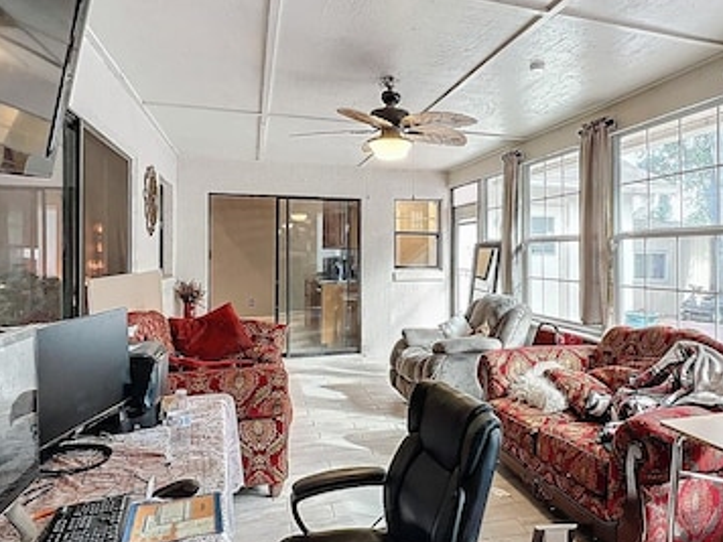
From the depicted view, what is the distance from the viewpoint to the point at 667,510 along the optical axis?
7.21 feet

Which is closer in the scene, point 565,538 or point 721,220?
point 565,538

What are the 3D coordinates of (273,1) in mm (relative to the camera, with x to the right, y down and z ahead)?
(-386, -1253, 2679)

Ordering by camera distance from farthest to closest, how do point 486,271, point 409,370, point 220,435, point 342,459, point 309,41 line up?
1. point 486,271
2. point 409,370
3. point 342,459
4. point 309,41
5. point 220,435

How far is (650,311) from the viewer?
396cm

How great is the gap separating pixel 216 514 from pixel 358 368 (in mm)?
5684

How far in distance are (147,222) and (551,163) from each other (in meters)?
3.77

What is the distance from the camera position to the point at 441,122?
362 centimetres

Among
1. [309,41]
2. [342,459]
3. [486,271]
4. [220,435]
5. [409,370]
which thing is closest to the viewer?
[220,435]

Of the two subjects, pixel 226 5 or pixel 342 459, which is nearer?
pixel 226 5

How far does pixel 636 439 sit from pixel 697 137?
2283 mm

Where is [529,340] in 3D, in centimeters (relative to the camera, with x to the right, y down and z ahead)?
(157, 64, 505)

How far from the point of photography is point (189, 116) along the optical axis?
5.22 meters

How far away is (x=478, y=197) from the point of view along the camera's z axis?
7.01m

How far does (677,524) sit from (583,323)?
2.44 metres

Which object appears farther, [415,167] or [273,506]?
[415,167]

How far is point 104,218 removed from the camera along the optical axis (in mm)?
4064

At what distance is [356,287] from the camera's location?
7880 millimetres

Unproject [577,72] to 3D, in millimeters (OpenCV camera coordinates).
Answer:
(1441, -1323, 3521)

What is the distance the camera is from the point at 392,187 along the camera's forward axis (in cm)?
783

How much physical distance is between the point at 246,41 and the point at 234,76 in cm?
71

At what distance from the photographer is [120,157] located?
4.38 meters

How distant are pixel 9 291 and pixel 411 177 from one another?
5.90m
